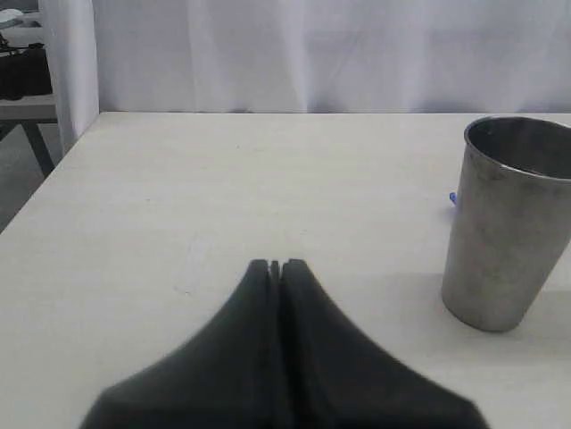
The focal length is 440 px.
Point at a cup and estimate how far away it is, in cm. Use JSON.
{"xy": [510, 224], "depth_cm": 27.3}
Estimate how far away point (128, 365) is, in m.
0.309
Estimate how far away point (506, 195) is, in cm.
26.4
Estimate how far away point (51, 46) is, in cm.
55.5
